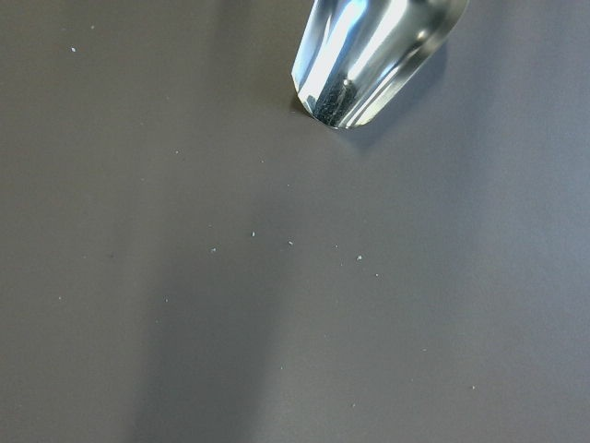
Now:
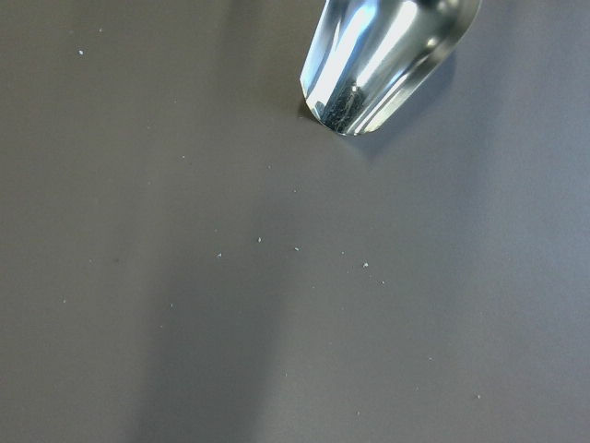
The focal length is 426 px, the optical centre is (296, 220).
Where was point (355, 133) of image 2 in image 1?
[347, 126]
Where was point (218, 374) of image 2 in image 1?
[213, 368]
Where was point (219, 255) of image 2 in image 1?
[214, 250]
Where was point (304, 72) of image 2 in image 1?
[296, 66]
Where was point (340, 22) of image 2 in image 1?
[331, 16]
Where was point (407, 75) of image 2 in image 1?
[398, 67]
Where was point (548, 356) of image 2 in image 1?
[541, 347]
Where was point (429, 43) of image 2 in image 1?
[419, 36]
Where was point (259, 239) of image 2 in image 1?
[253, 233]
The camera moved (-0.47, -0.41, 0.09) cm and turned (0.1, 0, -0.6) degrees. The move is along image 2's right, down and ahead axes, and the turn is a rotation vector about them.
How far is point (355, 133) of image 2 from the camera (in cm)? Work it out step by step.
In image 1: (347, 126)
Lens distortion: small
With the camera's turn undone = (347, 126) rotated by (-0.1, 0, 0.6) degrees = (348, 127)
Disparity in x = 348 - 355 = -7 px, too small to triangulate
Depth ~ 31.3 cm
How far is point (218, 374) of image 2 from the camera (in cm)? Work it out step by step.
In image 1: (213, 368)
Lens distortion: small
With the camera's turn undone = (213, 368) rotated by (-0.1, 0, 0.6) degrees = (211, 368)
Disparity in x = 211 - 218 = -7 px, too small to triangulate
Depth ~ 31.3 cm
